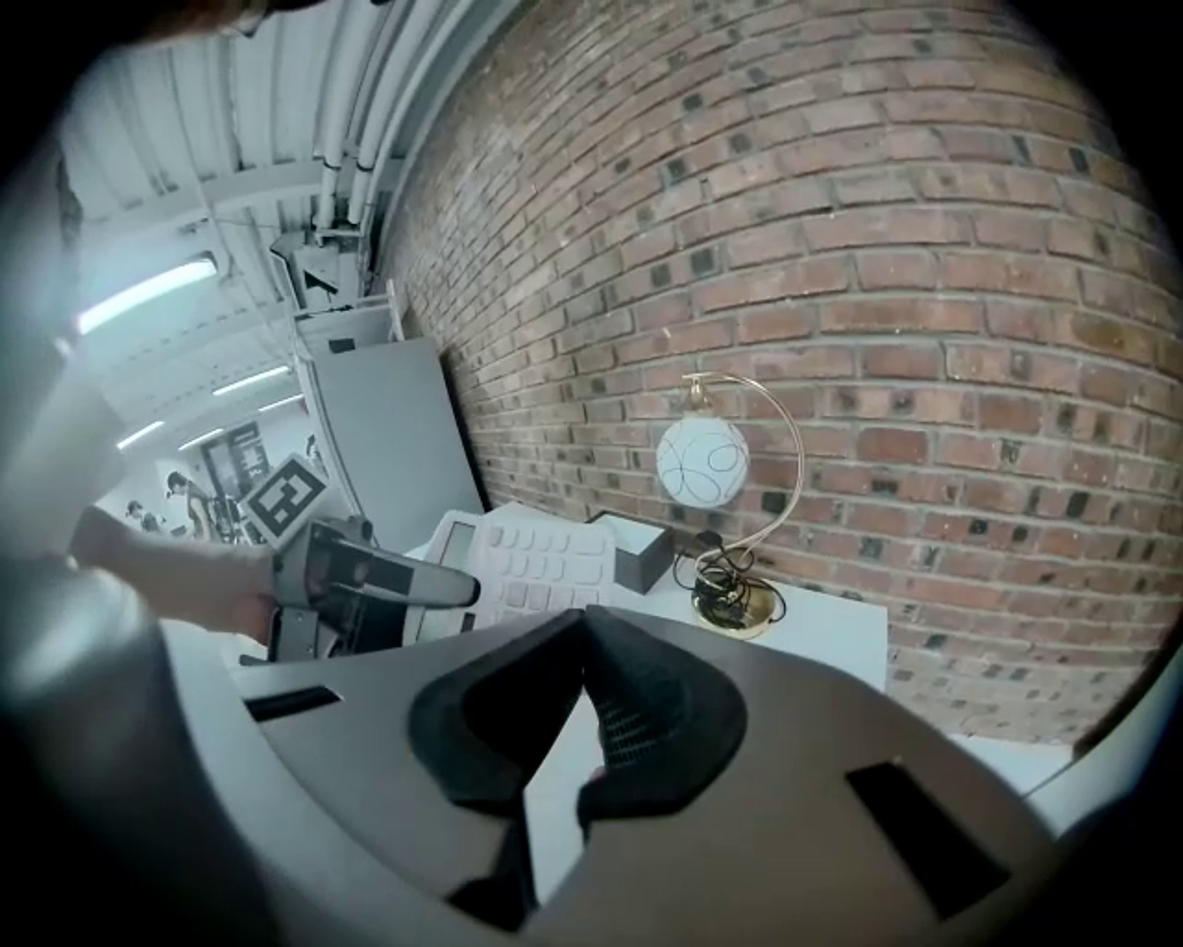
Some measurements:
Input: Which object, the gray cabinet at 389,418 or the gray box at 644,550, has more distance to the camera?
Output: the gray cabinet
